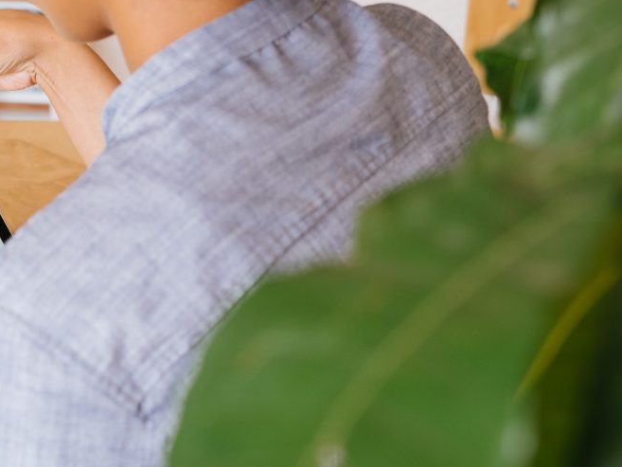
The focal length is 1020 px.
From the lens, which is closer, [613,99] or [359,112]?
[613,99]

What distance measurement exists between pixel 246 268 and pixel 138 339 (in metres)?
0.07

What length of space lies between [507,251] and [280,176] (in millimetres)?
427

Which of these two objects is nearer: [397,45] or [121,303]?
[121,303]

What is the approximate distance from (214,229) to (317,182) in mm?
85

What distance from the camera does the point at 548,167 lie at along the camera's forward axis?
0.24 metres

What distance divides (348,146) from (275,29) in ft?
0.36

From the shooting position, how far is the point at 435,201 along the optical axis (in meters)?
0.23

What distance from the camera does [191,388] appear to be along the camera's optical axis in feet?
0.67

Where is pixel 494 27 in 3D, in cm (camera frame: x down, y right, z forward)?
(-35, 31, 179)

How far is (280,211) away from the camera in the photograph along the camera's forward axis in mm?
610

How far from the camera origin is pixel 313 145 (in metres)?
0.65

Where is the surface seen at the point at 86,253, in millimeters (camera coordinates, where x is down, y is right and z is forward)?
(11, -125, 565)

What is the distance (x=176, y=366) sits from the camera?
22.1 inches

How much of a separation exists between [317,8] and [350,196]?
18 centimetres

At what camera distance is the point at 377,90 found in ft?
2.35

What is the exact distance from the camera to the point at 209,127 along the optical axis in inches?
25.1

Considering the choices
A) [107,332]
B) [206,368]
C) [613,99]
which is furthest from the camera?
[107,332]

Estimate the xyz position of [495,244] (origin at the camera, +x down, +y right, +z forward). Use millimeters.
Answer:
(2, 37, 207)

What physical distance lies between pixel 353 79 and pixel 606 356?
0.53 m

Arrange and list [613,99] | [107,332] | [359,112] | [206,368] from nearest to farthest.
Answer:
[206,368]
[613,99]
[107,332]
[359,112]

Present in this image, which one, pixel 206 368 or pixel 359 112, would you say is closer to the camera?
pixel 206 368

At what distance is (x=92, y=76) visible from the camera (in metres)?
1.19
